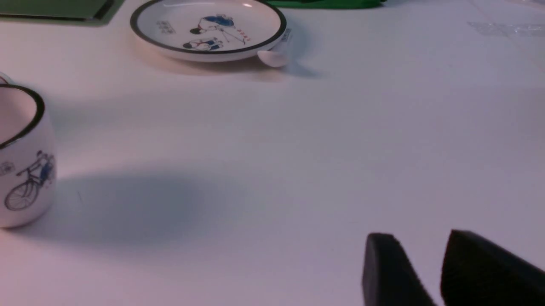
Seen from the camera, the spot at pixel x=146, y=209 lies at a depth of 11.3 inches.
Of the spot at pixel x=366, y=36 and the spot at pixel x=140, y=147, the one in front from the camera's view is the spot at pixel x=140, y=147.
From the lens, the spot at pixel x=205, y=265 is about 10.1 inches away.
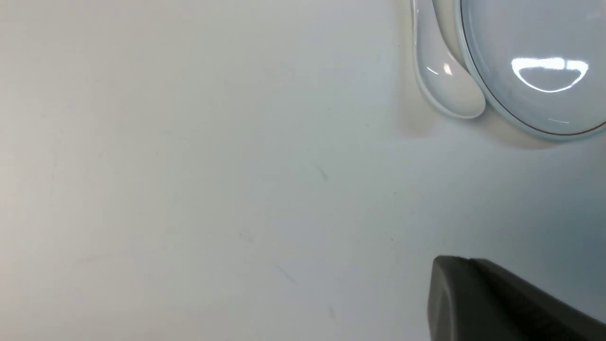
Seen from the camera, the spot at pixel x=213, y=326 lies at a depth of 10.3 inches.
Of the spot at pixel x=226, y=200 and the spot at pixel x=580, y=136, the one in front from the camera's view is the spot at pixel x=226, y=200.
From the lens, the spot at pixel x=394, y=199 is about 11.8 inches away.
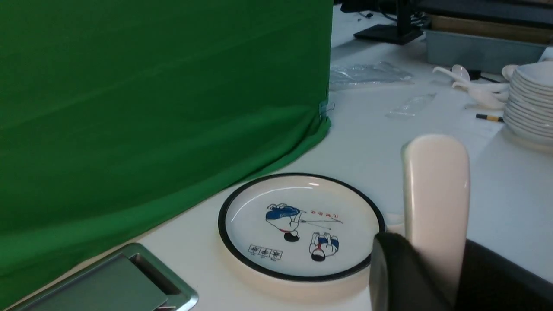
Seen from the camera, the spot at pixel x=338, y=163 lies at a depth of 24.0 inches.
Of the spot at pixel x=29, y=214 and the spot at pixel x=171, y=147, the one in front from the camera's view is the spot at pixel x=29, y=214.
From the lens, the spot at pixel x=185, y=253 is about 17.0 inches away.
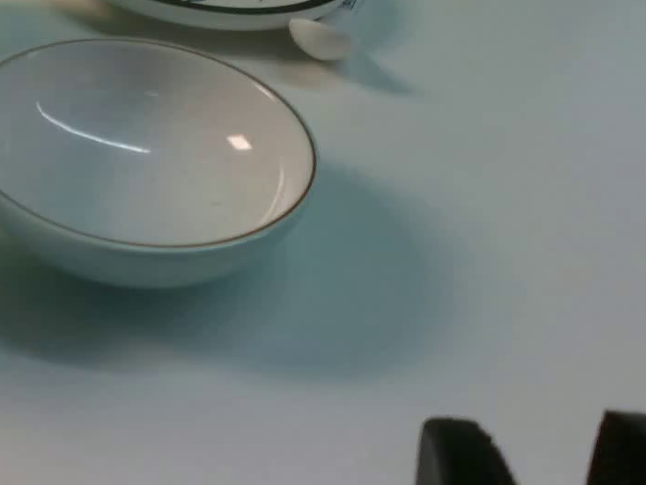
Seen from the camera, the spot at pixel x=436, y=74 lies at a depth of 18.9 inches.
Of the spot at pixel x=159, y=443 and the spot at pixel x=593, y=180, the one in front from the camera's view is the spot at pixel x=159, y=443.
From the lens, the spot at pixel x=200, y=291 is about 12.1 inches away.
